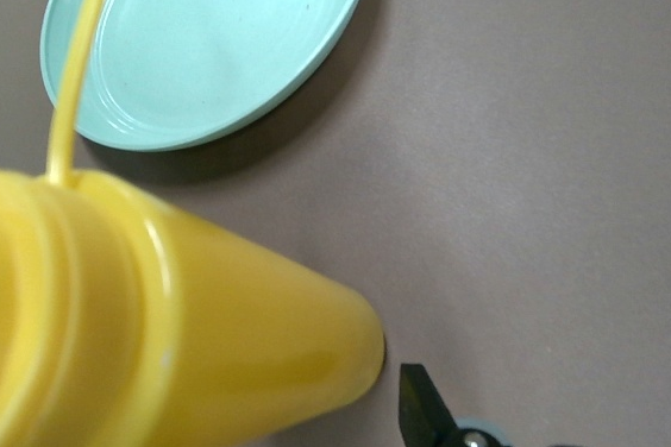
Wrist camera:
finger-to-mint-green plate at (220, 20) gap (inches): 7.3
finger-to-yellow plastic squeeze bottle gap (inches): 4.8
